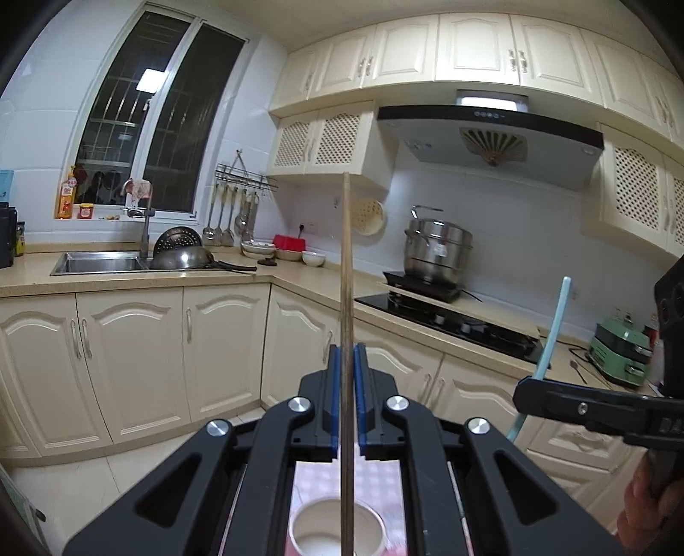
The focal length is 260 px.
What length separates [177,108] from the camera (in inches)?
40.51

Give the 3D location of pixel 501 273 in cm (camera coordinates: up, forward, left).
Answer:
(6.5, 113.5, -77.3)

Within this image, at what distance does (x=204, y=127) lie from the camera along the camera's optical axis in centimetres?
121.6

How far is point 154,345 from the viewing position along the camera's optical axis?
30.66 inches

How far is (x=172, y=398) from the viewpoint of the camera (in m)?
0.875

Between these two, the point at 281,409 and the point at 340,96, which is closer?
the point at 281,409

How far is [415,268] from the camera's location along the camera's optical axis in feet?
3.361

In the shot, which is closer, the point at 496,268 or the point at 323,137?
the point at 496,268

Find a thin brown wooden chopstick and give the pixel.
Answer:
(346, 264)

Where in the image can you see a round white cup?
[337,529]

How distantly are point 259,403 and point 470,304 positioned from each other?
120.3 cm

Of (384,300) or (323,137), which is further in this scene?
(323,137)

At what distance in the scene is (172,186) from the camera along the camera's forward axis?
1206mm

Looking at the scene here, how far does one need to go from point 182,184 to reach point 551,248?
6.611 ft

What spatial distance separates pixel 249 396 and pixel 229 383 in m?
0.174

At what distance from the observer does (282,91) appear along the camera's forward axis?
1.345 meters

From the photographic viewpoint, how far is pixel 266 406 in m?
1.314

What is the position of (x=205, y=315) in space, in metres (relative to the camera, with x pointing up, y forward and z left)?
(-0.116, 0.949, 0.557)

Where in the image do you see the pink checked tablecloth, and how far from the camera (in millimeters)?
[375, 475], 319 millimeters

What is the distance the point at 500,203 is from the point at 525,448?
1093mm
